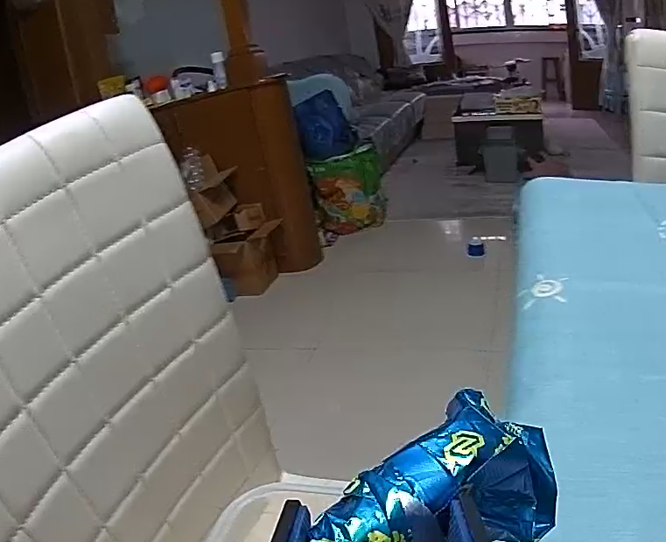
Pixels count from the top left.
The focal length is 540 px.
Operator: I'm checking: the surface at (50, 422) further than 60 cm from the camera?
Robot: No
Operator: I'm checking: the surface at (322, 307) further than 330 cm from the camera?
Robot: No
Operator: I'm checking: the surface at (270, 131) further than 300 cm from the camera?
Robot: No
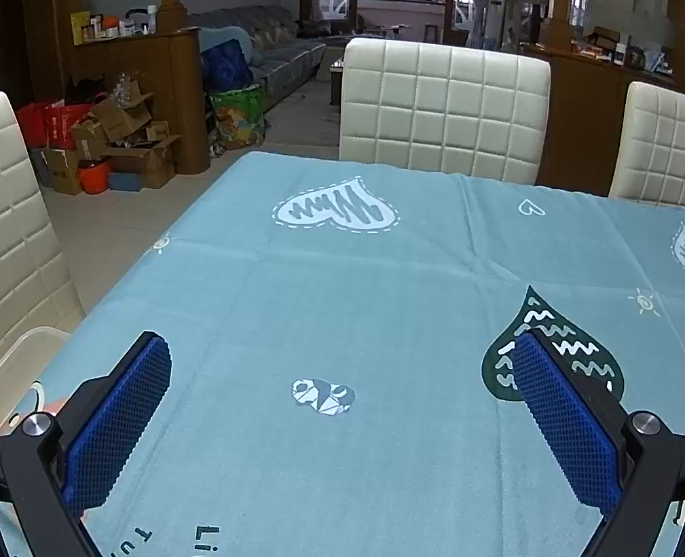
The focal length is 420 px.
Operator: I'm checking: the surface at (123, 164) further than 460 cm from the camera?
Robot: No
Operator: I'm checking: the surface at (255, 160) further than 120 cm from the camera?
Robot: No
Operator: I'm checking: the surface at (119, 253) further than 300 cm from the camera?
Robot: No
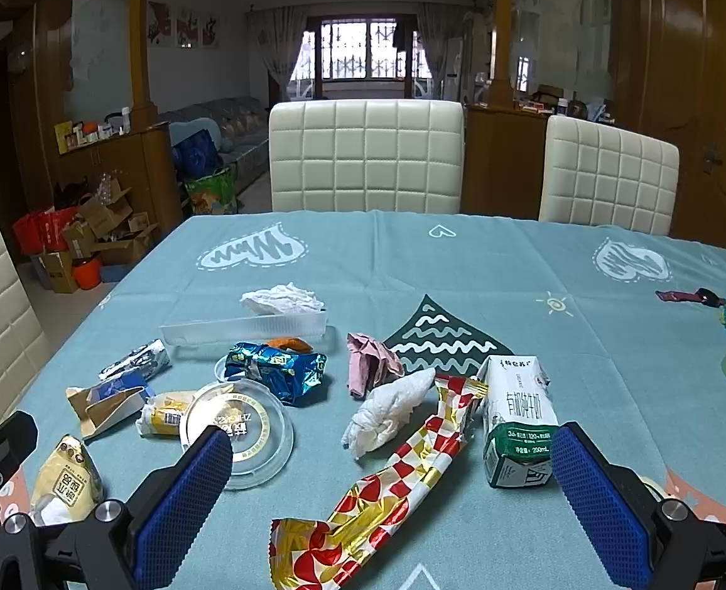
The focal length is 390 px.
Operator: I'm checking: the surface at (689, 227) further than 80 cm from the camera?
Robot: Yes
Operator: I'm checking: the surface at (183, 332) further than 16 cm from the camera?
Robot: Yes
Operator: I'm checking: the surface at (269, 579) further than 10 cm from the camera?
Robot: Yes
